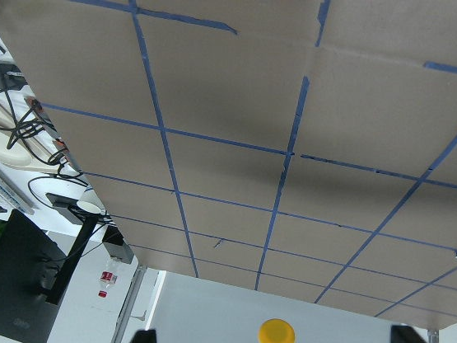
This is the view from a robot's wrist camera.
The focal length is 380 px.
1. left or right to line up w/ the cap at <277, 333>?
Right
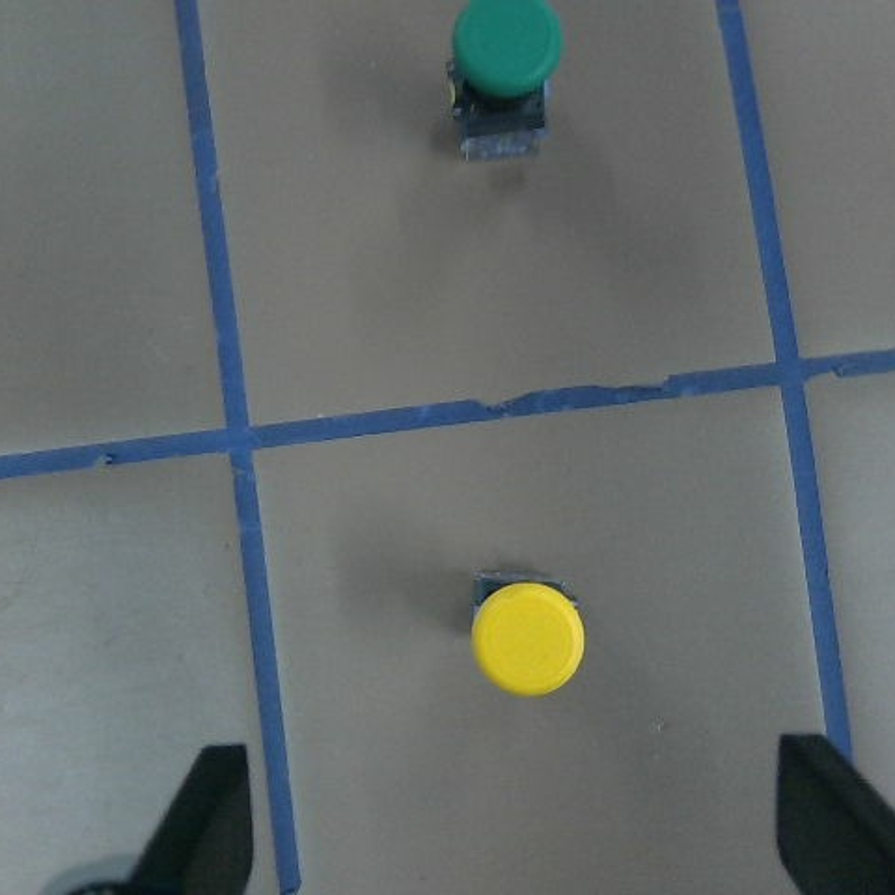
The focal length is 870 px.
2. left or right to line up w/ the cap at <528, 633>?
Right
